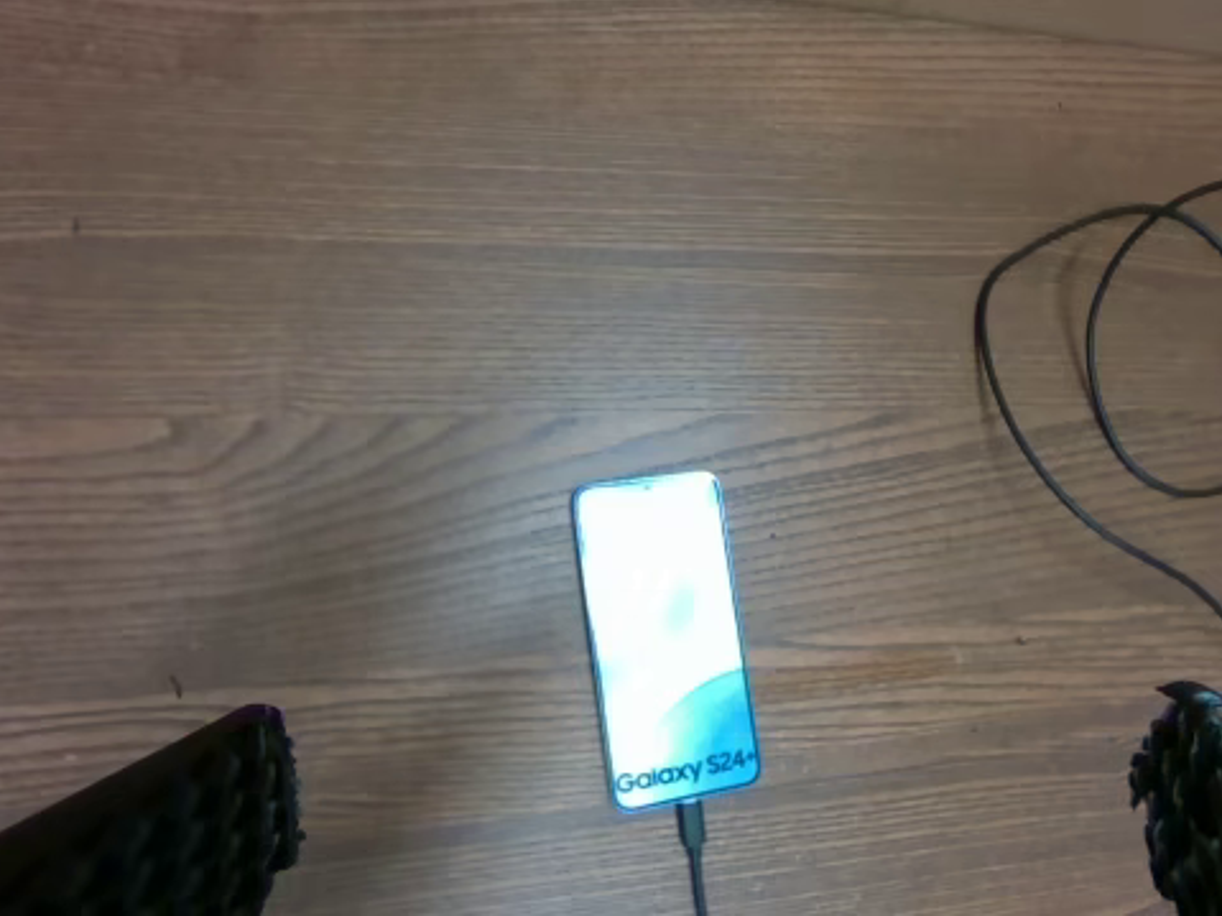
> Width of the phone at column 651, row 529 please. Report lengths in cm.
8 cm
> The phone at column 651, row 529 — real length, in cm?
Roughly 16 cm at its longest.
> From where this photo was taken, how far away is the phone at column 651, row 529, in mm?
Maybe 417 mm.
